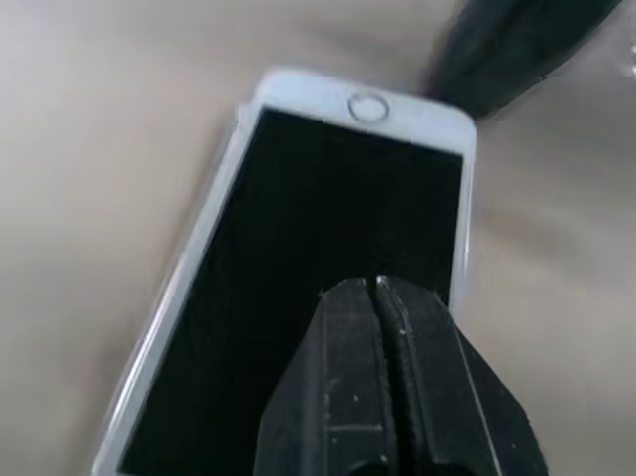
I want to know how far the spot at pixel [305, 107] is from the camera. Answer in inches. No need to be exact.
6 inches

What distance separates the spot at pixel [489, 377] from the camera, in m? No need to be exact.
0.06 meters

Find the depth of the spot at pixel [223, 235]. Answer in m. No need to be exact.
0.12 meters

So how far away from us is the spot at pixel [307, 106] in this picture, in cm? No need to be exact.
14 centimeters

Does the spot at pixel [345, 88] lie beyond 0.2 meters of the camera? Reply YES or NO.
NO

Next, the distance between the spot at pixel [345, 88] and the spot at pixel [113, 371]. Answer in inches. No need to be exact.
4 inches

